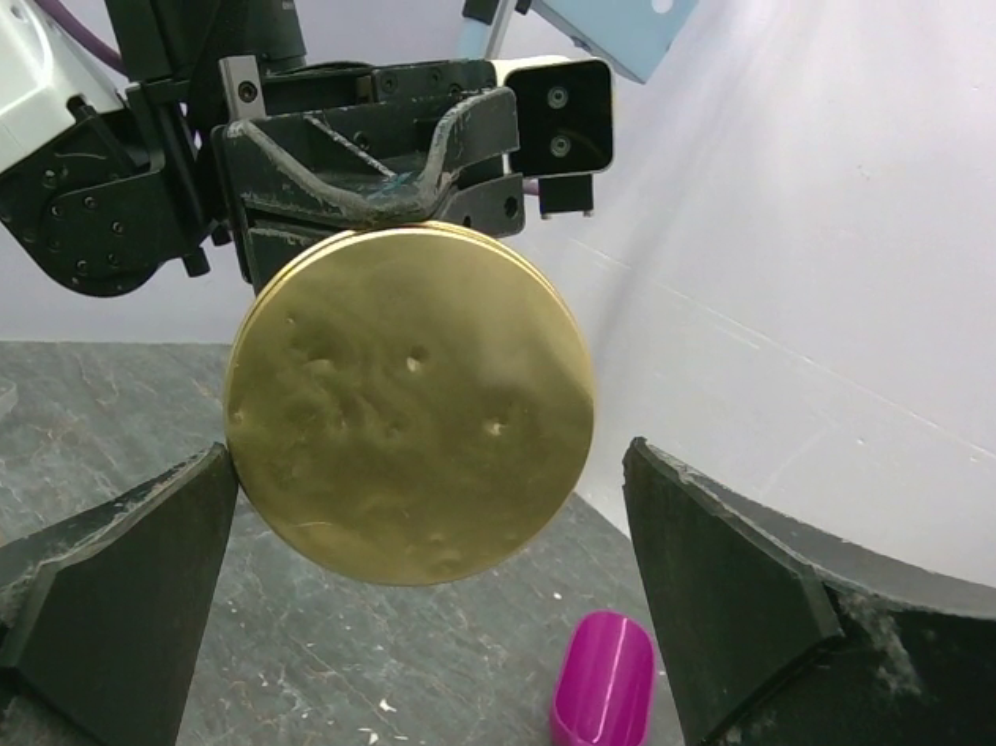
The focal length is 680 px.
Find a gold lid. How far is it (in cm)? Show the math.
Pixel: (408, 382)
Edges: (227, 428), (593, 383)
Span in pixels = √((593 − 227)² + (428 − 383)²) = 369 px
True span ≈ 7.9 cm
Depth = focal length × true span / span in pixels = 680 × 7.9 / 369 = 14.6 cm
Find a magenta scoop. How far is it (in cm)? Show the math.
Pixel: (608, 677)
Edges: (559, 679), (652, 695)
Span in pixels = √((652 − 559)² + (695 − 679)²) = 94 px
True span ≈ 5.9 cm
Depth = focal length × true span / span in pixels = 680 × 5.9 / 94 = 42.7 cm
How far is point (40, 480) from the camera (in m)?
0.504
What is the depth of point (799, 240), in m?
0.602
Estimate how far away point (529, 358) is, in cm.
14.4
